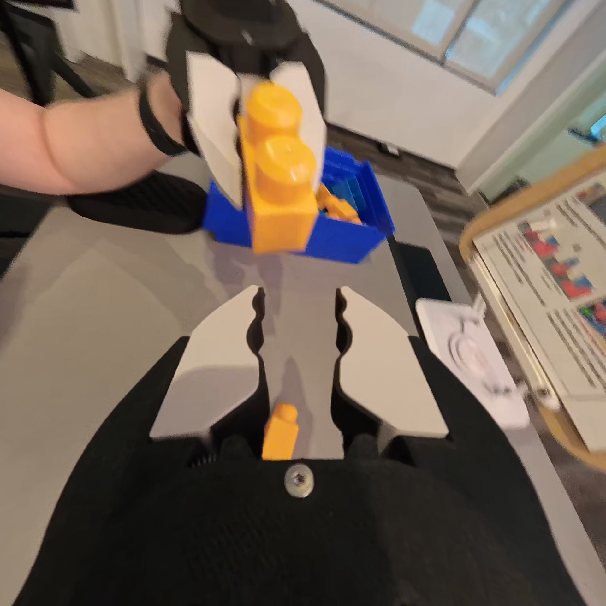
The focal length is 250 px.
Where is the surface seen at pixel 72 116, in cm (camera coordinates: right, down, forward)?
(-26.0, -21.1, 28.7)

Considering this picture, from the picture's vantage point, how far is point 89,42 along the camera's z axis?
5.926 feet

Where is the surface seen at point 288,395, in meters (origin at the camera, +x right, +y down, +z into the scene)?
(-0.019, 0.117, 0.322)

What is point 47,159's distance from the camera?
0.302 m

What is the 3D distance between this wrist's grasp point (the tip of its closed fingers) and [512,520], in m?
0.116

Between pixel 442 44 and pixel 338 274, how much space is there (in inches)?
119.51

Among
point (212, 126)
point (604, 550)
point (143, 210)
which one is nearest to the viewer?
point (212, 126)

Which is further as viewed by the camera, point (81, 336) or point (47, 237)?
point (47, 237)

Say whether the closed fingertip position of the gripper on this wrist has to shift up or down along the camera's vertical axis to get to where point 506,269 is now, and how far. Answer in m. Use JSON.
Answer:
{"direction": "up", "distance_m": 0.039}

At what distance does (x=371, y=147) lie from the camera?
8.863 ft

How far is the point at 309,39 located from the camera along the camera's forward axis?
17.2 centimetres

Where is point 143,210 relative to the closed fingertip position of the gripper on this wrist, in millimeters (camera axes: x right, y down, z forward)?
(-237, -130, 233)

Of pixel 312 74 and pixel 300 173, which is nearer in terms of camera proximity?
pixel 300 173

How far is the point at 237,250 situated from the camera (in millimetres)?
420

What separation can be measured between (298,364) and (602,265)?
1.184 ft

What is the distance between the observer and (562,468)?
128.4cm

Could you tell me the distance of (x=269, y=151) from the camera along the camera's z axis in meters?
0.104

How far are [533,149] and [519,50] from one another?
0.875 meters

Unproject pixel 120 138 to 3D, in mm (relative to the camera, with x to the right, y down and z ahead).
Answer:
(-208, -186, 289)

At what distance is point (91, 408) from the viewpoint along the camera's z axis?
25.4cm

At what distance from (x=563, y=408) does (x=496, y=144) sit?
3468 mm

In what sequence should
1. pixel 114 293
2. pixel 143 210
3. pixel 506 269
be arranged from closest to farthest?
pixel 114 293, pixel 506 269, pixel 143 210

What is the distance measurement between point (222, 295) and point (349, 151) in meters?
2.636

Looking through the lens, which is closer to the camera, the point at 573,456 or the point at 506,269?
the point at 506,269

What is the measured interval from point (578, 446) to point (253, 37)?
439 mm

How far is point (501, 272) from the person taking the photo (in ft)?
1.131

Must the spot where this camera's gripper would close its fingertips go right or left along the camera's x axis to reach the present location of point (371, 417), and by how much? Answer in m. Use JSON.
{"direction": "right", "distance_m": 0.019}
